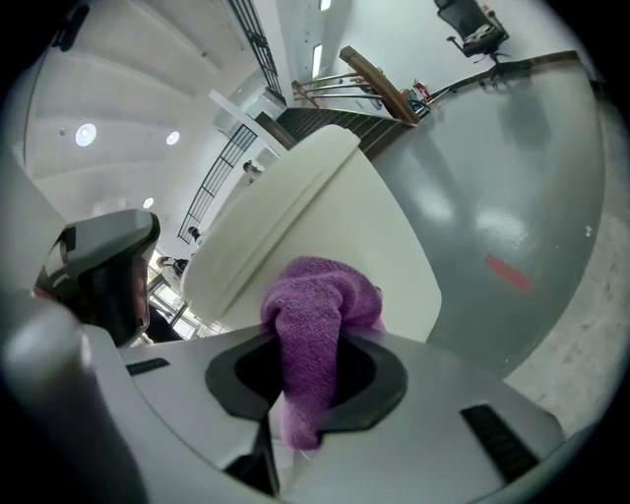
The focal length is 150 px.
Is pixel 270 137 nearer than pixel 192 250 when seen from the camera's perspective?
Yes

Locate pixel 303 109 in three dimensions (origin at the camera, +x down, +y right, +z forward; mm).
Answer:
(-3749, -243, 3160)

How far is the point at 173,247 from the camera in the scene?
17.563 ft

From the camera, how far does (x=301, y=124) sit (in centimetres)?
291.1

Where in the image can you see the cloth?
(315, 325)

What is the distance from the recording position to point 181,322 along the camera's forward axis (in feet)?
13.22

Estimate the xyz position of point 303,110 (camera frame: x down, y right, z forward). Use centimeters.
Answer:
(-368.2, -24.1, 313.9)

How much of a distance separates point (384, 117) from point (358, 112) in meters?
0.56

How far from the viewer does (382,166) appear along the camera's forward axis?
4.350ft

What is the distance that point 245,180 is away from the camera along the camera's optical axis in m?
5.48

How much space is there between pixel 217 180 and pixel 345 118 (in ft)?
17.51

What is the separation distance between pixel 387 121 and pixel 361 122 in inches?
16.40

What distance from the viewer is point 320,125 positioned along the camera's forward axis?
2431 millimetres

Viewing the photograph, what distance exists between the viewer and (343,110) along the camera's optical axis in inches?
82.52

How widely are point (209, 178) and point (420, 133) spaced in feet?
22.28

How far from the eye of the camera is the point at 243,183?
5.57 metres
